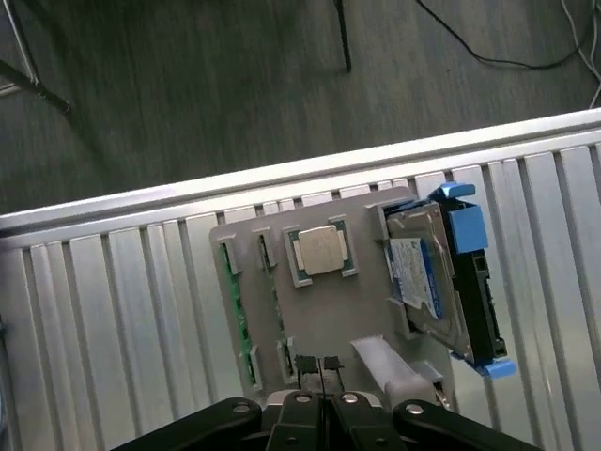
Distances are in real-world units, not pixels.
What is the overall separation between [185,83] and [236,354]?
43.19 inches

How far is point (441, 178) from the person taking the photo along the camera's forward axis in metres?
0.385

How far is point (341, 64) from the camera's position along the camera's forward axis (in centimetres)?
125.1

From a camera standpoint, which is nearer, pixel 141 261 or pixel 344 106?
pixel 141 261

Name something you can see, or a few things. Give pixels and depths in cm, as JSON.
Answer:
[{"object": "ram", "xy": [240, 315], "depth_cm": 35.2}, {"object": "square silver CPU", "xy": [321, 249], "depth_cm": 35.7}, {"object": "grey holder", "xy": [324, 319], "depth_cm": 36.8}]

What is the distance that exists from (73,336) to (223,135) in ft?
3.108

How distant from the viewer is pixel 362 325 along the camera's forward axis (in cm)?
37.0

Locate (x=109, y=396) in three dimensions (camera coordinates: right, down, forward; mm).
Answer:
(-190, 166, 366)

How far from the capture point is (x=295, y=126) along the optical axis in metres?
1.231

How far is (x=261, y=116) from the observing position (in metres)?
1.228

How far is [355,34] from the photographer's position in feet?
4.135

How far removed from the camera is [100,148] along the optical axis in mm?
1197

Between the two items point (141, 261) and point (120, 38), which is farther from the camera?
point (120, 38)

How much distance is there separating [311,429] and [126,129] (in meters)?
1.311

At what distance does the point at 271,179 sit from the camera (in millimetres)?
383

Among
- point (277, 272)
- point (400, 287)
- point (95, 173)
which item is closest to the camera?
point (400, 287)

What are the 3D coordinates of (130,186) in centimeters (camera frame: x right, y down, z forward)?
(-54.7, -14.1, 119.4)

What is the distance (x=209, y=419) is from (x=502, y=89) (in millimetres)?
1492
